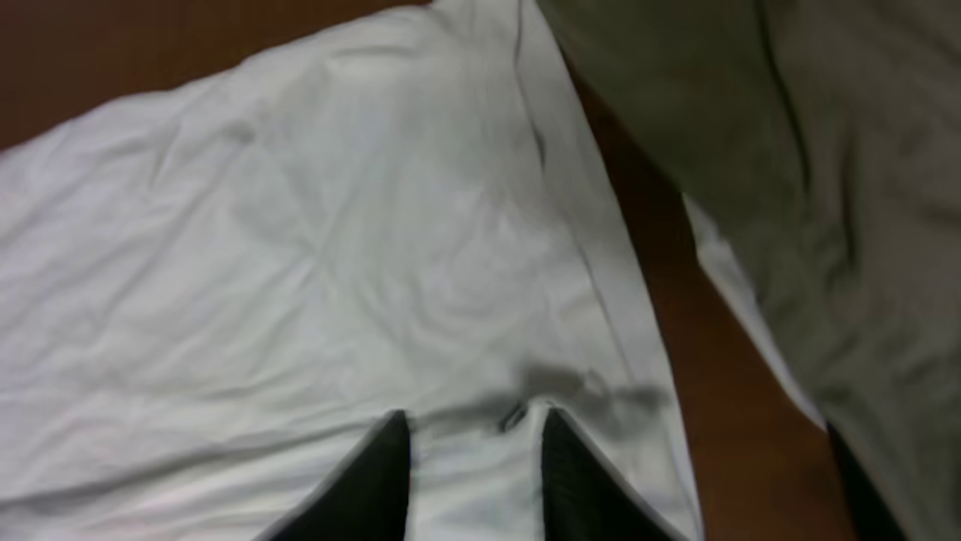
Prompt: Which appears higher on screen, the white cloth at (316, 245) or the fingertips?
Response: the white cloth at (316, 245)

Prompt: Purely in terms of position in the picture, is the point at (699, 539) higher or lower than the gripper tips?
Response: lower

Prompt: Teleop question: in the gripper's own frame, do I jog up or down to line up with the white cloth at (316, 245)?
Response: down

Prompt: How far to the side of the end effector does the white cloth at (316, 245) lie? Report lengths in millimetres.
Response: left by 98

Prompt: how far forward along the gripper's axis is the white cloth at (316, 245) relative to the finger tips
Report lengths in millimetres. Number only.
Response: 202

